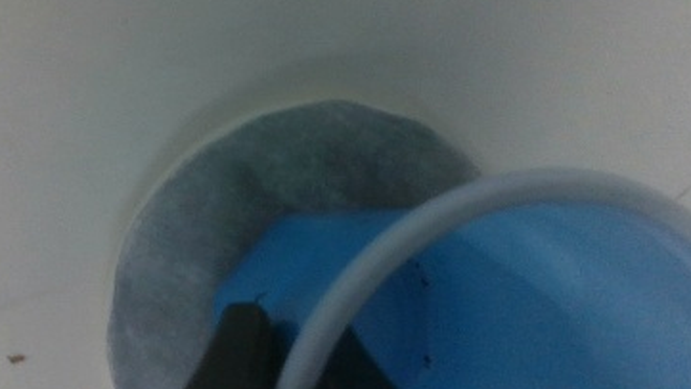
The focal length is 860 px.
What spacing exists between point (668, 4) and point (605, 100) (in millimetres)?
26

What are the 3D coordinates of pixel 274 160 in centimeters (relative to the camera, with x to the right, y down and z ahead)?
(-1.4, -0.7, 17.1)

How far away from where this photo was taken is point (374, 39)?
178mm

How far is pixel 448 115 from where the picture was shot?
186mm

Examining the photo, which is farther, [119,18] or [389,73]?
[389,73]

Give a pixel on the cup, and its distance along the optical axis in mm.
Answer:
(561,361), 175 mm

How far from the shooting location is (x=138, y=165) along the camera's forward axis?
165 mm

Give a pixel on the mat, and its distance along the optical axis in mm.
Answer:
[255,207], 171 mm

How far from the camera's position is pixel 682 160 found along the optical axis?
205mm

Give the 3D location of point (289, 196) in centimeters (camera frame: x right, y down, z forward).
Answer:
(-1.1, 0.0, 17.3)

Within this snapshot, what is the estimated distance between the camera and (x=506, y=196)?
18.6 centimetres

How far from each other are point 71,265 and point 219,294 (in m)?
0.03

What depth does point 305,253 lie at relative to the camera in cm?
17.1

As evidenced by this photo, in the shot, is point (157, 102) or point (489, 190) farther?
point (489, 190)

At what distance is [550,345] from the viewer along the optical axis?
17.6 cm

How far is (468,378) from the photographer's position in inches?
6.97

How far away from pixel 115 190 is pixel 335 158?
44mm

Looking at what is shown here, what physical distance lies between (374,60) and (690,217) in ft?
0.27

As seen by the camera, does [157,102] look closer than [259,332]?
No
